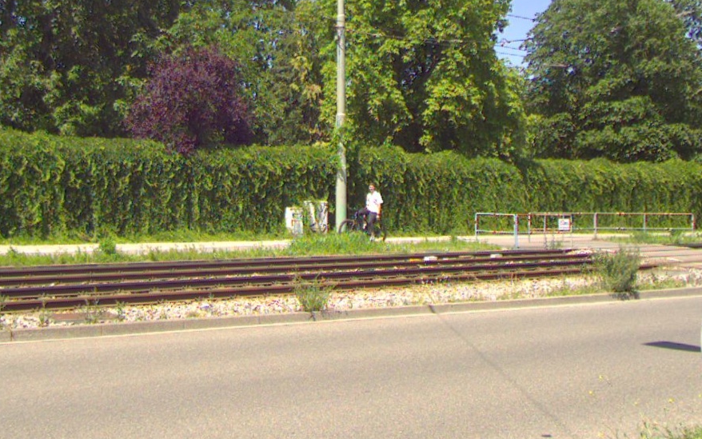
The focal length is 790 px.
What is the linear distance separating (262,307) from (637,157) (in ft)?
111

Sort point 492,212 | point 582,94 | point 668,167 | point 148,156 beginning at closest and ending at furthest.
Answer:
point 148,156
point 492,212
point 668,167
point 582,94

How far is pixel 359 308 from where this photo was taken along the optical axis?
413 inches

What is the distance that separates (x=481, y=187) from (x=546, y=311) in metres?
21.5

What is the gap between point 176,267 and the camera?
49.1 ft

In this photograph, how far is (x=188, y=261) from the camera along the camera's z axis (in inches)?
663

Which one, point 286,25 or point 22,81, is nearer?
point 22,81

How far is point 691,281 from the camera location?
47.8 ft

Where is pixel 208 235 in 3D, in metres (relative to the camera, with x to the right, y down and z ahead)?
(-4.21, 0.48, 22.97)

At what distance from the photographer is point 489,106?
33.7 m

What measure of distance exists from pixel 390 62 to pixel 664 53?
17.3 meters

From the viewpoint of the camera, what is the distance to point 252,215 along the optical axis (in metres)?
25.3

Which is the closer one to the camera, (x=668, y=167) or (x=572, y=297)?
(x=572, y=297)

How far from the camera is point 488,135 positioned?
33265 mm

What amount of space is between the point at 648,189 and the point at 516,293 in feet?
100

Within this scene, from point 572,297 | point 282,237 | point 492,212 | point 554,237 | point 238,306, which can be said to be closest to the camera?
point 238,306

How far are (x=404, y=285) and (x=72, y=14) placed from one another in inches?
660

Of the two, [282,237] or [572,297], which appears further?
[282,237]

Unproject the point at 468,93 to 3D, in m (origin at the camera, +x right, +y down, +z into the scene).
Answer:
(4.42, -4.72, 31.66)

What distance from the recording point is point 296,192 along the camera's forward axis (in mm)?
26157

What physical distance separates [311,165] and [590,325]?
17.6m

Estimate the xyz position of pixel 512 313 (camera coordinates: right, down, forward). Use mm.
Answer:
(2042, 1155, 10849)

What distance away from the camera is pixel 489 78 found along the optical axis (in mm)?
38495
